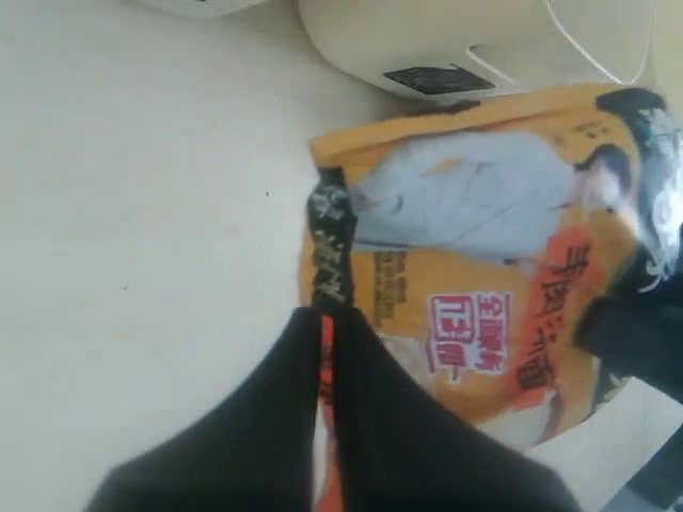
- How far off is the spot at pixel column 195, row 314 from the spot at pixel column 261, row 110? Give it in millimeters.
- ~118 mm
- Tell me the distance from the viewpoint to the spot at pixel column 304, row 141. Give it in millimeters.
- ~320 mm
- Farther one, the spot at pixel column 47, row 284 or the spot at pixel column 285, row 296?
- the spot at pixel column 285, row 296
